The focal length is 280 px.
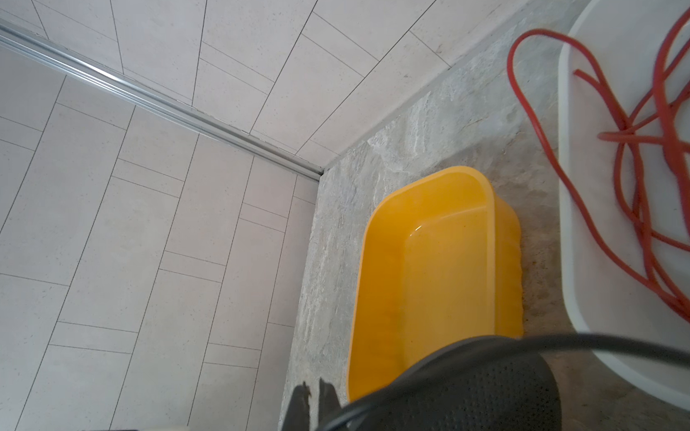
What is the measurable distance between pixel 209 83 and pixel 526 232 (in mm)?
573

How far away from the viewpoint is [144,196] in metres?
0.551

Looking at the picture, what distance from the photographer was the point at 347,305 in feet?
1.494

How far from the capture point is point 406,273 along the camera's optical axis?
360mm

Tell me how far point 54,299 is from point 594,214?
0.734 metres

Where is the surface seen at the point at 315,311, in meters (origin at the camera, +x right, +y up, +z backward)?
(-0.060, -0.180, -0.535)

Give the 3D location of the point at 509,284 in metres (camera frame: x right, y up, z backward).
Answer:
(0.126, -0.052, -0.228)

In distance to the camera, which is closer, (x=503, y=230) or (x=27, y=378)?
(x=503, y=230)

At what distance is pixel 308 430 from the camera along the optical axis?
67 mm

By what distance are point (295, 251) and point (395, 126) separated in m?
0.370

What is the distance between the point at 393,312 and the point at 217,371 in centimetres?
43.4

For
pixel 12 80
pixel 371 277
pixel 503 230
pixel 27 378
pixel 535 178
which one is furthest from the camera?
pixel 12 80

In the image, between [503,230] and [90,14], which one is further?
[90,14]

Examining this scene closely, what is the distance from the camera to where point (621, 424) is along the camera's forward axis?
182 millimetres

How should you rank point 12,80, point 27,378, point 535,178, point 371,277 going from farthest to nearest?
point 12,80 → point 27,378 → point 371,277 → point 535,178

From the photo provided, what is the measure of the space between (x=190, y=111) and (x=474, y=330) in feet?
2.168

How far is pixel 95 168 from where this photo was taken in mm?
515

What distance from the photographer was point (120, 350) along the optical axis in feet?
1.538

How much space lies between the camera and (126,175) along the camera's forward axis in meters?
0.542

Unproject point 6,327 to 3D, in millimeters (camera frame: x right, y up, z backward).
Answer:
(-573, -175, -398)

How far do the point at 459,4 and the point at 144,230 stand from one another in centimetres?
63.4

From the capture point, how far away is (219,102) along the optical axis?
58.9cm

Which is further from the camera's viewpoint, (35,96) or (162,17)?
(35,96)
